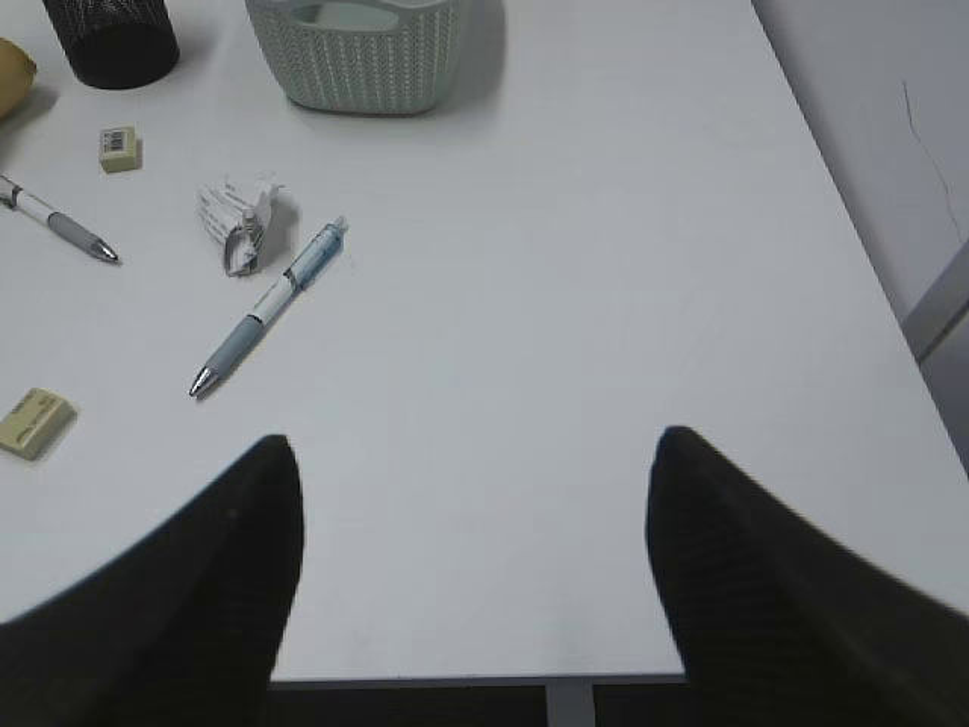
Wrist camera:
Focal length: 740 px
### From the camera's view, does the eraser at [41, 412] add to the count of things on the gripper's left side?
yes

### Swiping the eraser toward the gripper: left or right, from the camera's view?
right

